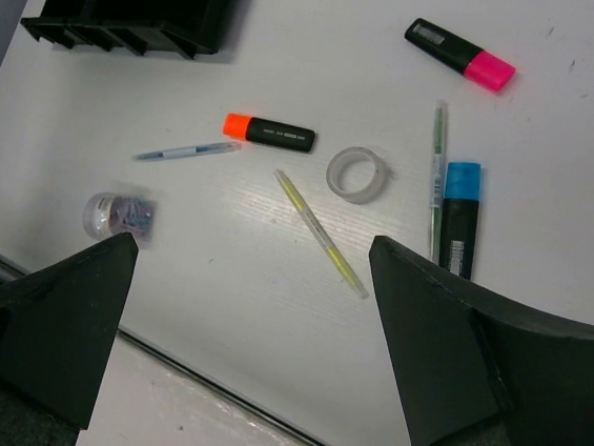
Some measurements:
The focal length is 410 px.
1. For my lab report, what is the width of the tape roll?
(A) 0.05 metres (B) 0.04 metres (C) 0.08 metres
A
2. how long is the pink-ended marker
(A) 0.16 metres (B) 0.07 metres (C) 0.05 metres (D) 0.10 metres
D
